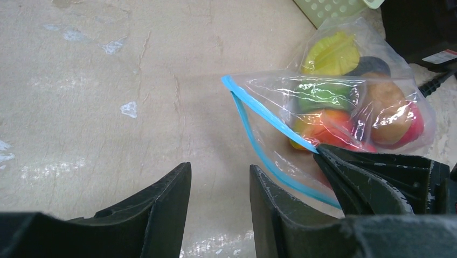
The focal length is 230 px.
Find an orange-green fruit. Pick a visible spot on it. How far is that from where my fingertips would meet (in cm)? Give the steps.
Where the fingertips would meet: at (220, 168), depth ≈ 14.8 cm
Orange-green fruit: at (324, 126), depth ≈ 27.3 cm
Ahead = object depth − fingertip depth = 27.3 − 14.8 = 12.5 cm
Right of the fingertips ≈ 11.7 cm
Down from the fingertips ≈ -2.8 cm
Straight-line distance = √(ahead² + right² + down²) = √(12.5² + 11.7² + (-2.8)²) = 17.3 cm
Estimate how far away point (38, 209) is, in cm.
19.2
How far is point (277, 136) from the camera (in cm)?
29.9
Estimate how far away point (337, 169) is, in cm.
17.0
